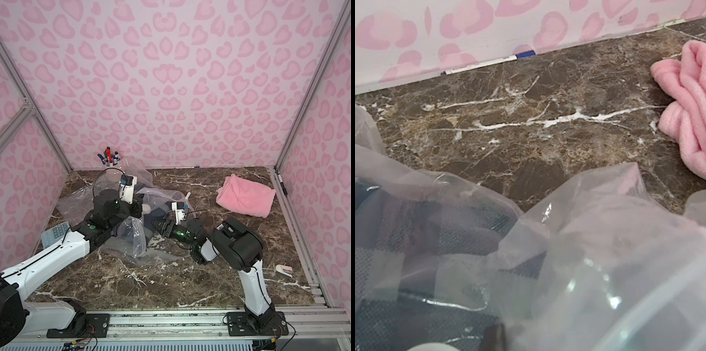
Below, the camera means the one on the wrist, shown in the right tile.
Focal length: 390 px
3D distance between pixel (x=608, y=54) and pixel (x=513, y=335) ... 543 millimeters
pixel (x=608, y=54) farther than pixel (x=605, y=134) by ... 100 millimeters
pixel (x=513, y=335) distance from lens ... 94 millimeters
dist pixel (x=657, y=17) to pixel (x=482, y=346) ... 688 millimeters
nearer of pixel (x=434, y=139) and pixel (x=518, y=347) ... pixel (x=518, y=347)
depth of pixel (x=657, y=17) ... 667 millimeters
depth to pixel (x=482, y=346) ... 89 millimeters
